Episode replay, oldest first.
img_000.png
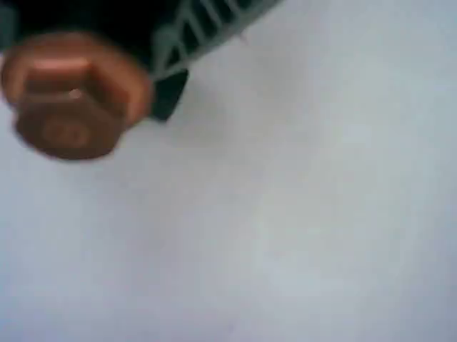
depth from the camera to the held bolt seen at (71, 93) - 2.4 inches
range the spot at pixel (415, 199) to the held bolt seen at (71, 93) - 8.5 inches
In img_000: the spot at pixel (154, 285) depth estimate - 8.3 inches
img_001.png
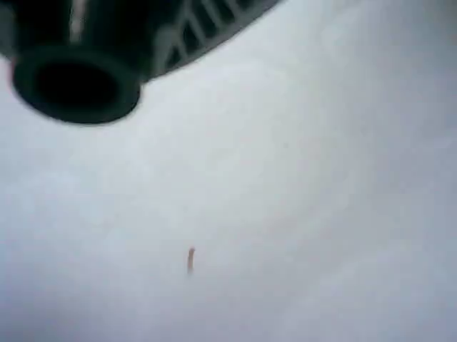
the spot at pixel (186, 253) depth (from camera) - 9.2 inches
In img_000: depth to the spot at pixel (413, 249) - 8.1 inches
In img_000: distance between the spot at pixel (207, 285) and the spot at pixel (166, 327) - 1.4 inches
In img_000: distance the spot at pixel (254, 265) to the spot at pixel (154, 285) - 2.6 inches
